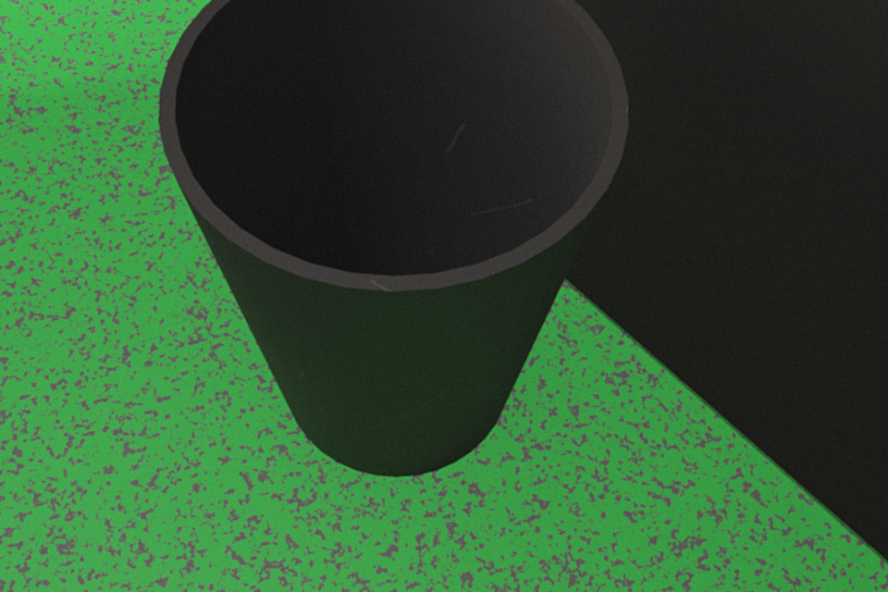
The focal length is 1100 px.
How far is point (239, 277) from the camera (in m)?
0.202
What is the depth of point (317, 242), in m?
0.285
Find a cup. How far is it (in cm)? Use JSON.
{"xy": [394, 191], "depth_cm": 28.2}
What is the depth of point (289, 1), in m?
0.228
